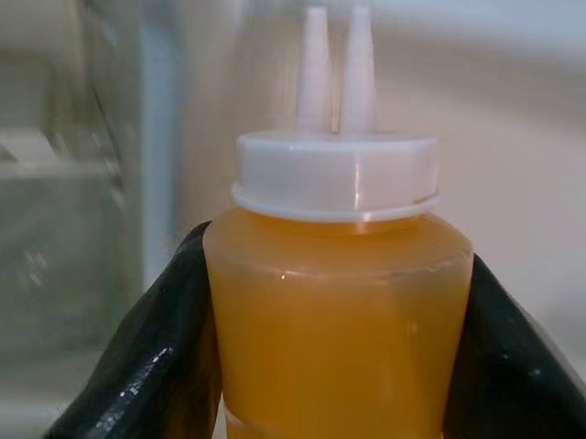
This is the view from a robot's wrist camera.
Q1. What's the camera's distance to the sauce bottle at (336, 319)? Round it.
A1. 0.06 m

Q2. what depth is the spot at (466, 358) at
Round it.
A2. 0.06 m

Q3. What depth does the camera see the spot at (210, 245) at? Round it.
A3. 0.06 m

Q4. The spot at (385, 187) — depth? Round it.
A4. 0.06 m

